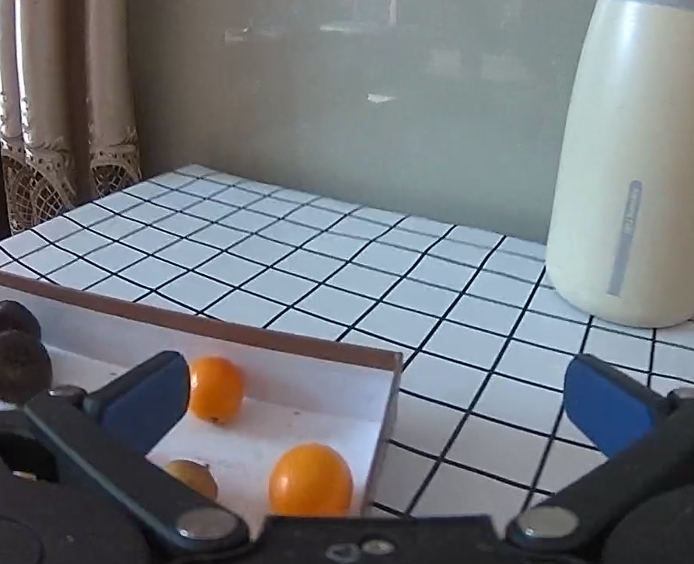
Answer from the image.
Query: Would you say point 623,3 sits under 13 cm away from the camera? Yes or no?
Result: No.
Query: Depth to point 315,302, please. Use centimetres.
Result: 40.6 cm.
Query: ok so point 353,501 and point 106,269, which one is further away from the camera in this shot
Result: Point 106,269.
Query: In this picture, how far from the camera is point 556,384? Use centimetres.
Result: 32.4 cm.
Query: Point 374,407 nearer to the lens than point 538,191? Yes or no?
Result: Yes.
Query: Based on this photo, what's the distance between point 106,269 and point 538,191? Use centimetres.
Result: 37.7 cm.
